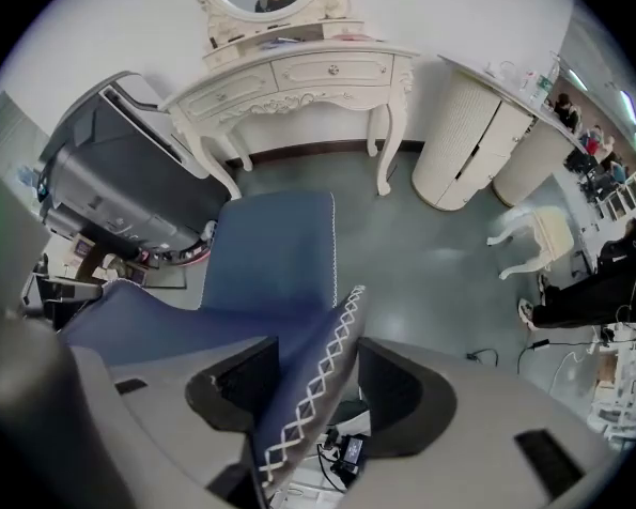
Judging by eye, the spot at pixel x=262, y=249 is 43.2 centimetres from the camera.
From the camera's viewpoint, the closer of the spot at pixel x=196, y=248 and the spot at pixel x=272, y=259 is the spot at pixel x=272, y=259.
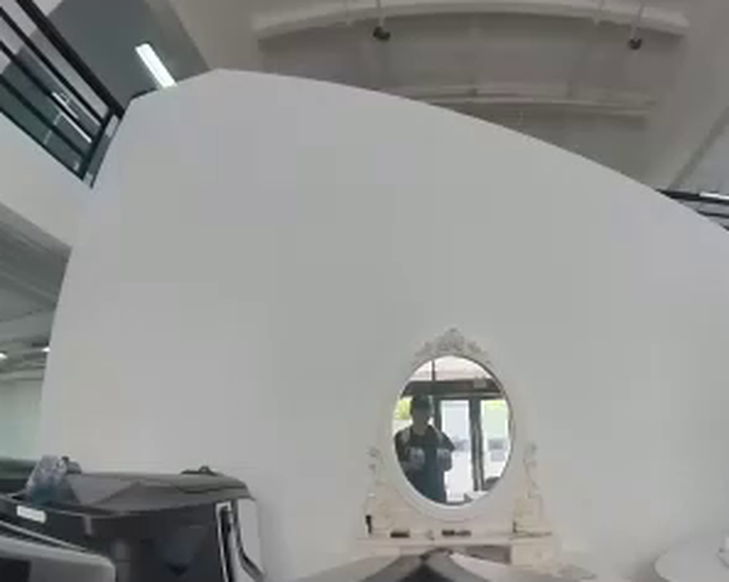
Judging by eye, the spot at pixel x=656, y=470 is 104.1 centimetres from the camera.
From the camera's viewpoint, the closer of the spot at pixel x=487, y=47 and the spot at pixel x=249, y=187 is the spot at pixel x=249, y=187.
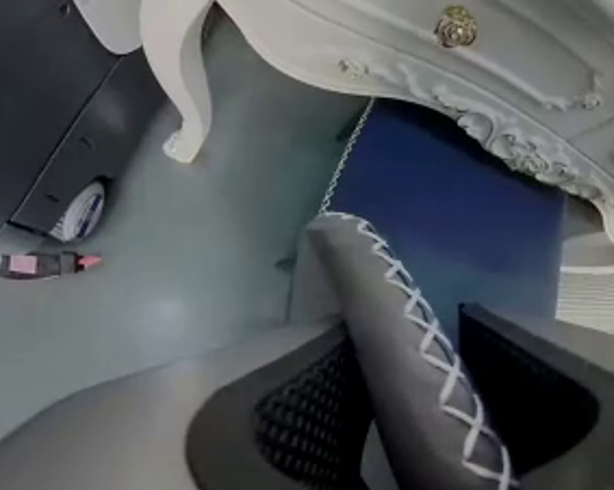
Judging by eye, the spot at pixel x=532, y=295 is 35.5 centimetres from the camera.
From the camera's viewpoint, the closer of the spot at pixel x=187, y=168 and the spot at pixel x=552, y=259 is the spot at pixel x=552, y=259.
